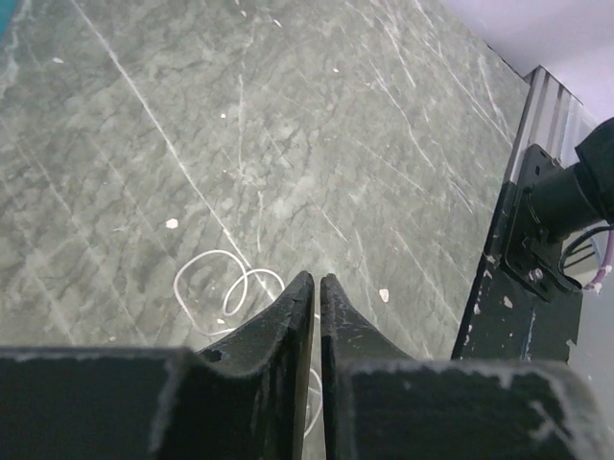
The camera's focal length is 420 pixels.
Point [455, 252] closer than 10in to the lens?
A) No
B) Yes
A
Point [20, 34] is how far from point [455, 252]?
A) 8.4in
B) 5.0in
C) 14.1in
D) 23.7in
C
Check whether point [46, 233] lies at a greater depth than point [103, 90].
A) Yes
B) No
B
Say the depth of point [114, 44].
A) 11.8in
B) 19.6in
A
